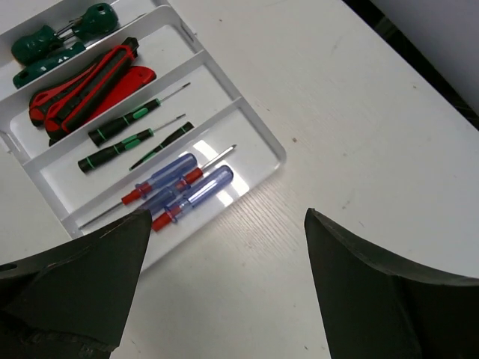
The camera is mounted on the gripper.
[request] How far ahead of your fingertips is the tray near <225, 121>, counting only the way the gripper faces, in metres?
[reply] 0.236 m
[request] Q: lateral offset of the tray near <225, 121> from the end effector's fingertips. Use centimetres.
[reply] left by 1.4 cm
